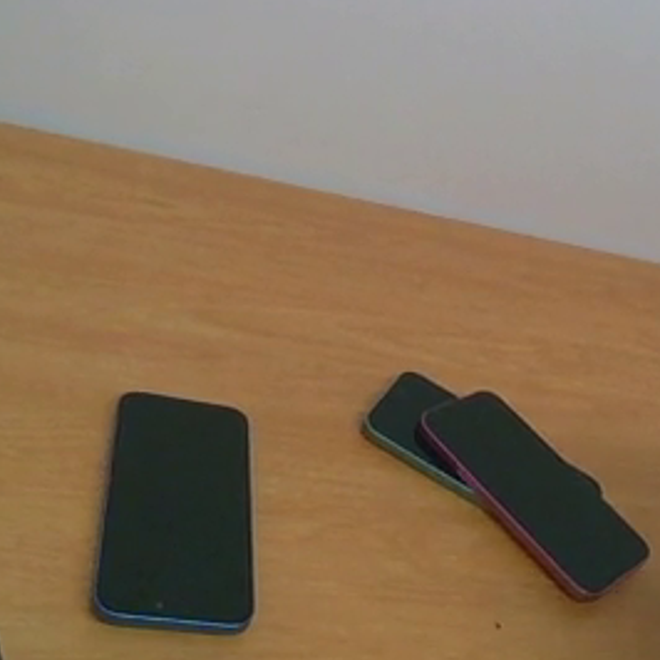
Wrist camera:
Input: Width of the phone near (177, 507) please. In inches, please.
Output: 2.7
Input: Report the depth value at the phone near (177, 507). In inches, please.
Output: 18.5
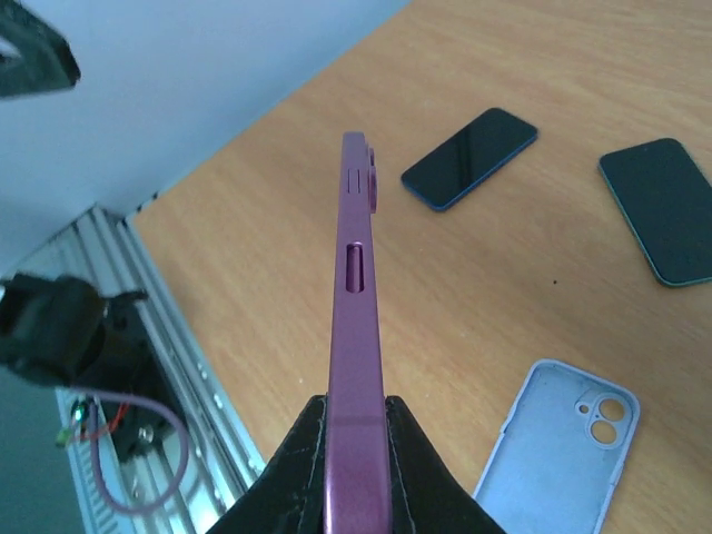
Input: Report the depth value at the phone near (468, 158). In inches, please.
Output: 18.6
